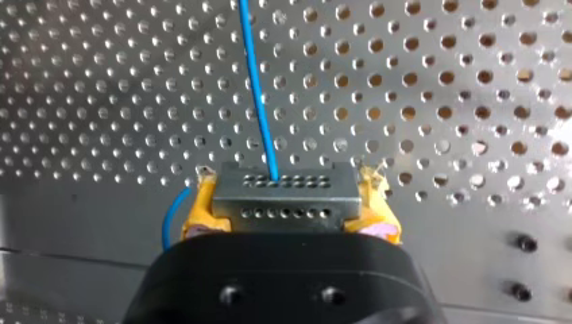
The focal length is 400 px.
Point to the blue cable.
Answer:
(259, 105)

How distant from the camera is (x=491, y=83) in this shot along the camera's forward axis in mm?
227

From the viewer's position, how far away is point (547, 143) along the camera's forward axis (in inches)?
8.76

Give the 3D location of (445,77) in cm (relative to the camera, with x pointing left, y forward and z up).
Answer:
(-9.3, 23.4, 5.1)

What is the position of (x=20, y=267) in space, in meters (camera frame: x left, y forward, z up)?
(0.232, 0.356, -0.089)

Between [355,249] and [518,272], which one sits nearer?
[355,249]

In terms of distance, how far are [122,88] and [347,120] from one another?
16.8 centimetres

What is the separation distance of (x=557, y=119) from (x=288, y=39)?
160 millimetres

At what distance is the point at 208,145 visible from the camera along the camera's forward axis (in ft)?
0.93

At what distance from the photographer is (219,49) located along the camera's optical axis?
0.27 metres

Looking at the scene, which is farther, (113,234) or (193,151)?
(113,234)

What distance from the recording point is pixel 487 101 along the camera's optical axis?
0.749 ft

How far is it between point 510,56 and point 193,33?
19.5 cm

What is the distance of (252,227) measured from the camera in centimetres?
12.2

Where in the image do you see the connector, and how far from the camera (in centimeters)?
(283, 193), 11.8 centimeters

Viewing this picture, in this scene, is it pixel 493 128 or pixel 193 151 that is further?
pixel 193 151

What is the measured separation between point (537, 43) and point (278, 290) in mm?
217

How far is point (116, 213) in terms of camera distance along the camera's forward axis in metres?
0.32

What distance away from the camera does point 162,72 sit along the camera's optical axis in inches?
11.26
